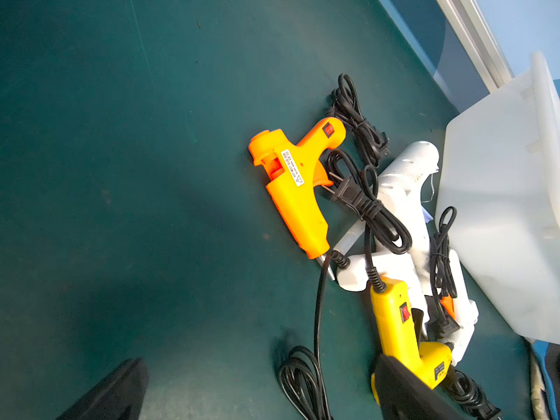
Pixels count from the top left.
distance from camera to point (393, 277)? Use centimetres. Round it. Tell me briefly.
Somewhere near 22 cm.

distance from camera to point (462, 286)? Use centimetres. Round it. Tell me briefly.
Somewhere near 30 cm.

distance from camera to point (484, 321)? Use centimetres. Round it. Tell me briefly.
Somewhere near 37 cm.

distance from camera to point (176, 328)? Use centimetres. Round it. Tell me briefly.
Somewhere near 13 cm.

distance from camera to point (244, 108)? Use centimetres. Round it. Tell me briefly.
Somewhere near 19 cm.

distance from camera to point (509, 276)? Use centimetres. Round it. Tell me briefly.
Somewhere near 34 cm.

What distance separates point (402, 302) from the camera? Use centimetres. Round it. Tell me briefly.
Estimated at 20 cm.

